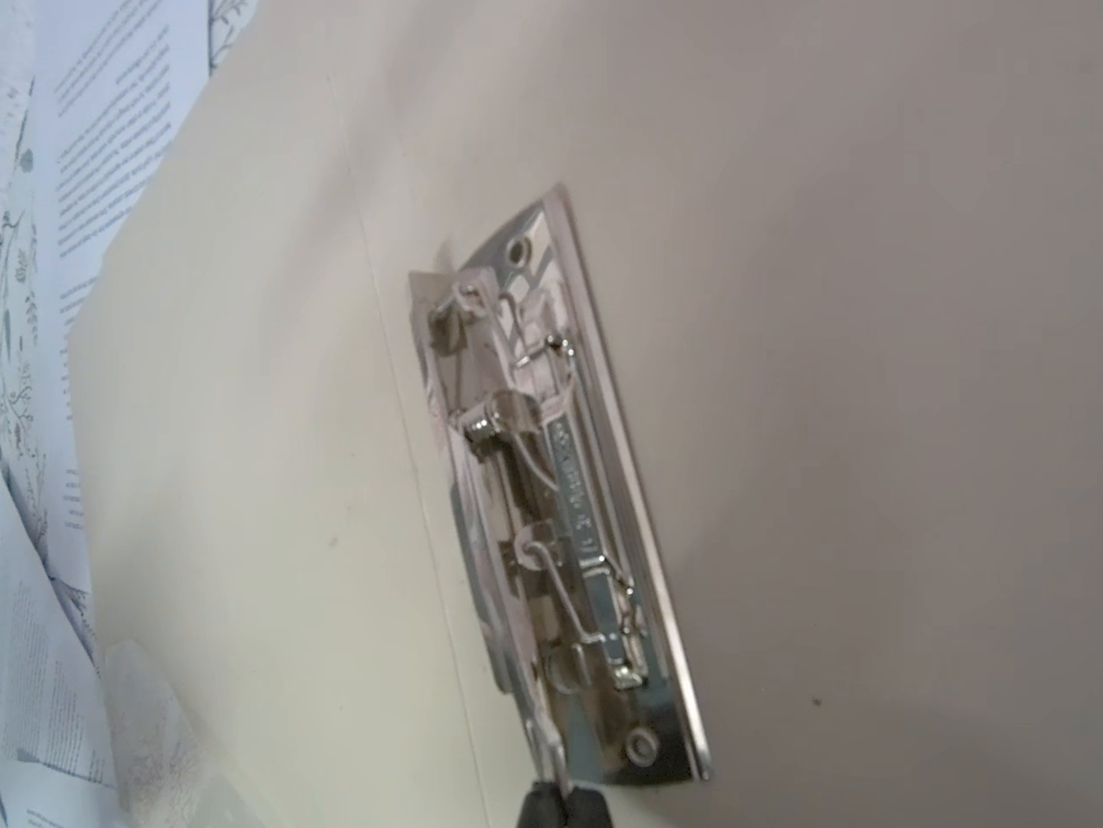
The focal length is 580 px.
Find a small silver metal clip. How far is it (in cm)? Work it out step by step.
Position in the image: (576, 613)
Edges: (481, 248), (620, 784)
Size in pixels = √((620 − 481)² + (784 − 248)²) = 554 px
Physical size ≈ 9.5 cm
Depth = focal length × physical size / size in pixels = 580 × 9.5 / 554 = 9.9 cm
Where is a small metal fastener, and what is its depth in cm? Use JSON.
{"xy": [639, 743], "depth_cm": 9.7}
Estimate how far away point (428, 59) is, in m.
0.120
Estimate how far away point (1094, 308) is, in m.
0.062
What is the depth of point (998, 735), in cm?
6.9
